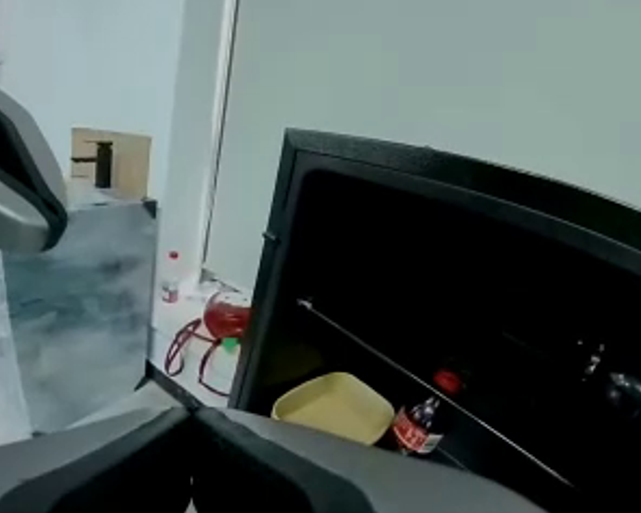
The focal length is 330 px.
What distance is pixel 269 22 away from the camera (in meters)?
1.00

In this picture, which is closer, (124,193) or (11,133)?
(11,133)

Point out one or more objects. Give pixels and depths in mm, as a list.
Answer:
- bottle (423, 414): 395 mm

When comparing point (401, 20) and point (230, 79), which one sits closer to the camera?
point (401, 20)

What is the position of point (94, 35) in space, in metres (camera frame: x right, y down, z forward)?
(-0.868, -0.966, 0.989)

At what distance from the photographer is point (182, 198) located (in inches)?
42.58

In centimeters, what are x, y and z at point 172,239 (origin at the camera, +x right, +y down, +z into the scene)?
(-52.1, -6.3, 108.5)

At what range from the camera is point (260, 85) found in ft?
3.49

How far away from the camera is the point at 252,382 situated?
0.40m

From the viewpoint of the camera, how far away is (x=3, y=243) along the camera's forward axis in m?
0.09

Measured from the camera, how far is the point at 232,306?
1.07 meters

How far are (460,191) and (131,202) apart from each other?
95.3 centimetres

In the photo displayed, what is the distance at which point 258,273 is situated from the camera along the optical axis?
0.37m

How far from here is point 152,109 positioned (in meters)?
0.95

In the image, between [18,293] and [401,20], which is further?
[401,20]

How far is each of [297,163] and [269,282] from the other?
131 millimetres

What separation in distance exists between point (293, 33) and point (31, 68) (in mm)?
1580

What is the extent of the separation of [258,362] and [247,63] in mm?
1069
